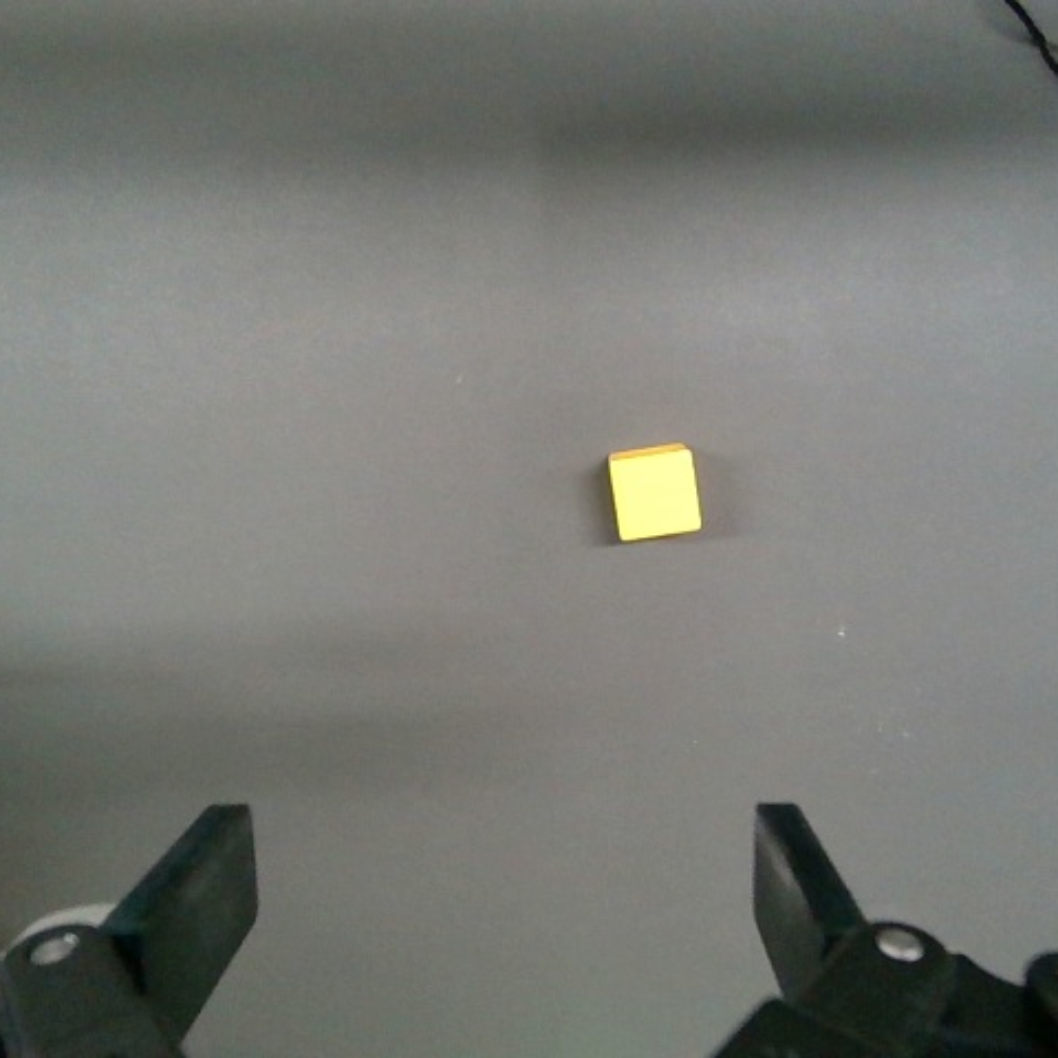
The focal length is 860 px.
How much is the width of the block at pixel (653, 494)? 5.4 centimeters
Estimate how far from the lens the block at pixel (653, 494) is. 52.1 centimeters
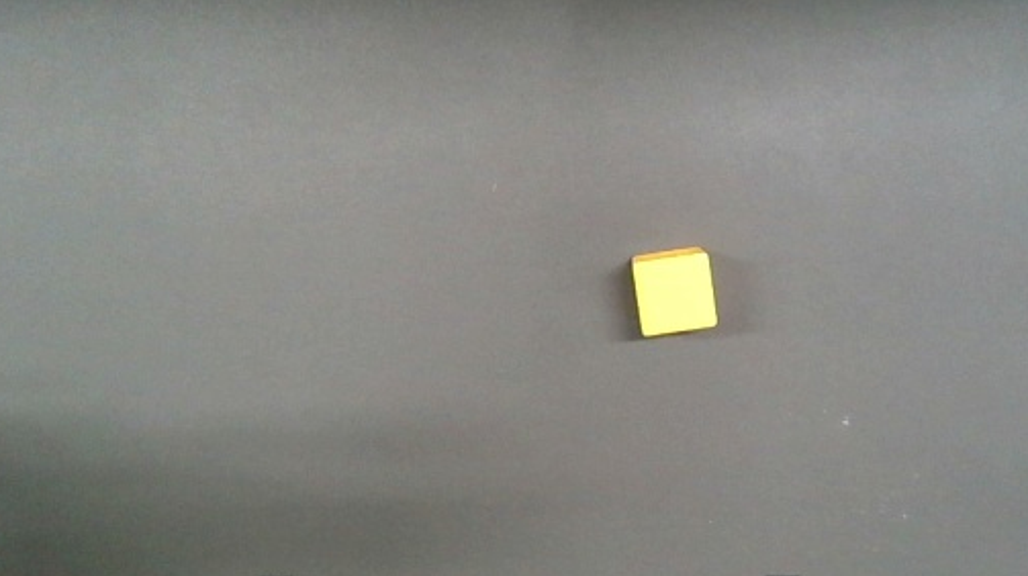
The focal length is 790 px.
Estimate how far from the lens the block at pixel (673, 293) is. 52.5 centimeters
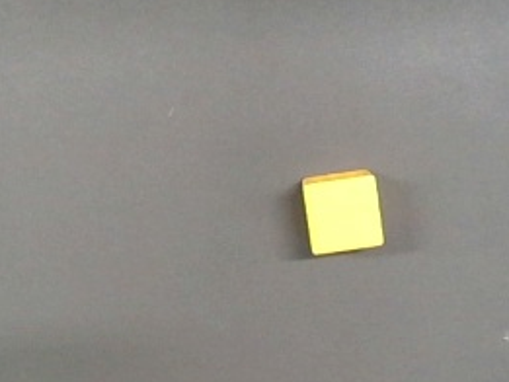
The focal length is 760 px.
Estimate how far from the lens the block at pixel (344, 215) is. 52.4 centimeters
